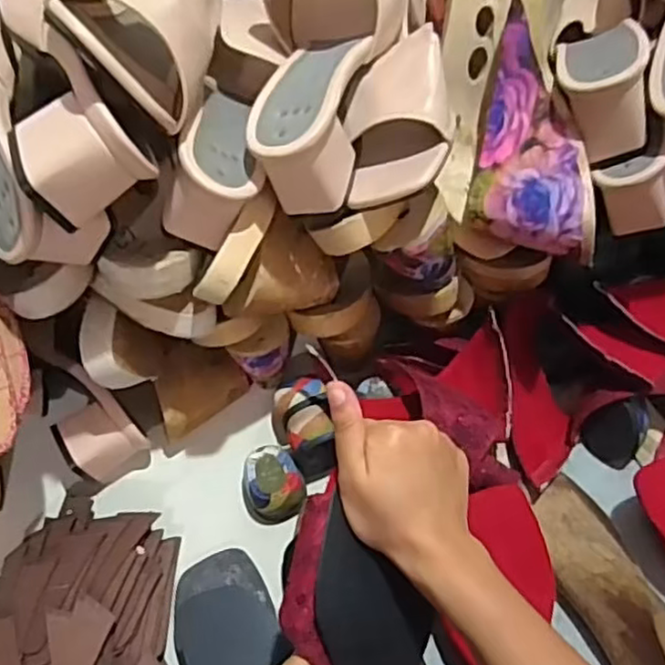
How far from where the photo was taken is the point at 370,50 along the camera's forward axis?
0.491 meters

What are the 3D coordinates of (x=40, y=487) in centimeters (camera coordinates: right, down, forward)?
(-26.8, 14.5, 60.2)

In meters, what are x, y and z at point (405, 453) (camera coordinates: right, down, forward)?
(0.040, 0.068, 0.363)

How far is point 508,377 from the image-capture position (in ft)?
1.919

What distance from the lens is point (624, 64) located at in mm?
490

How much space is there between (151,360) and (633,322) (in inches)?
16.18

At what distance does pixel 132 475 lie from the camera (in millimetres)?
603

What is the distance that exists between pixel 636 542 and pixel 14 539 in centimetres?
55.5

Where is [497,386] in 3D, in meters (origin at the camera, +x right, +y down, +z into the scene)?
(0.144, 0.052, 0.589)

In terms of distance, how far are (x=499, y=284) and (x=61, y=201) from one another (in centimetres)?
34.6

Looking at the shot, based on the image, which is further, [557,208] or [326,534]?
[557,208]

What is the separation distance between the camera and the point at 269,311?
1.693 feet

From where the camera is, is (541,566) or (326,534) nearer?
(326,534)

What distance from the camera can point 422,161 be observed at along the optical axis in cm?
47.4

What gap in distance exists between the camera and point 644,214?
53.4 cm

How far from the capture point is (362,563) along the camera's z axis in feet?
1.224

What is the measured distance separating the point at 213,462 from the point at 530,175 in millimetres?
352

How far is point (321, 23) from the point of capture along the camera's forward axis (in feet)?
1.844

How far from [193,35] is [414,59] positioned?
0.145 meters

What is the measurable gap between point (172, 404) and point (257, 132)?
24.8 cm
